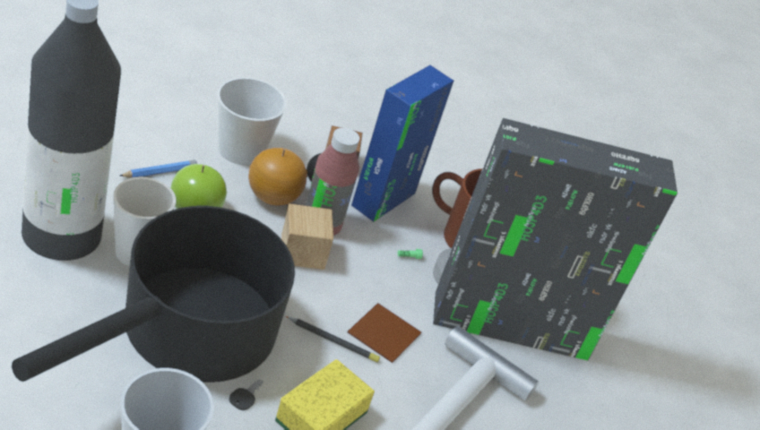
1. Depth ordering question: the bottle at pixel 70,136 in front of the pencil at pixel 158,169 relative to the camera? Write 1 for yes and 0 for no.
1
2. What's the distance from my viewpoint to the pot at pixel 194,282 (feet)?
about 4.4 ft
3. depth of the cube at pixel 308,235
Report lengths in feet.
about 4.5 ft
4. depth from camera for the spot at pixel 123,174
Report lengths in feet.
about 4.7 ft
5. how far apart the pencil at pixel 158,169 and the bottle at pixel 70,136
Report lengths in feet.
about 0.8 ft
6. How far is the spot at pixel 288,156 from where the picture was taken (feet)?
about 4.7 ft
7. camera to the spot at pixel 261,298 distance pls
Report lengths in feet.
about 4.4 ft
